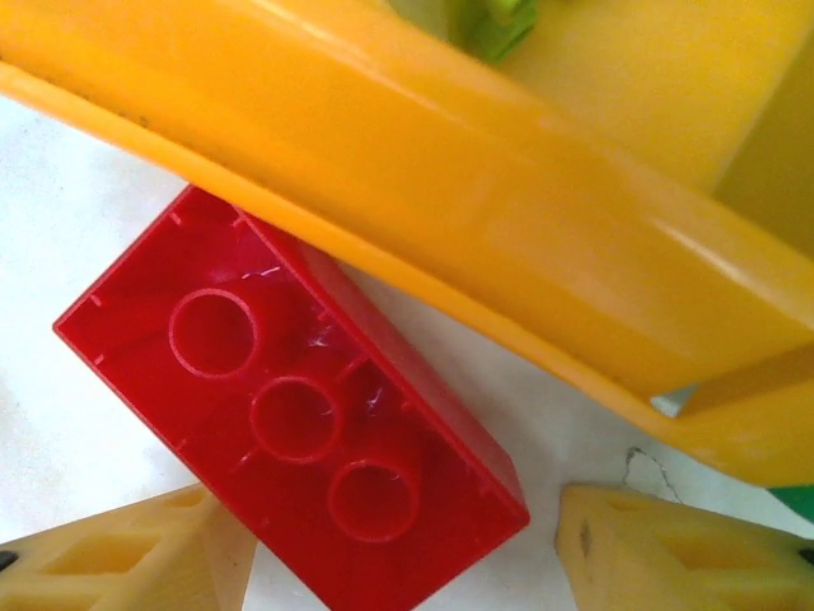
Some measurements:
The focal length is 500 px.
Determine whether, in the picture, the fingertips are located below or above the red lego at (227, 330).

Below

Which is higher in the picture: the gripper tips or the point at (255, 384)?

The point at (255, 384)

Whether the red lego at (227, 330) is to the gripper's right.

No

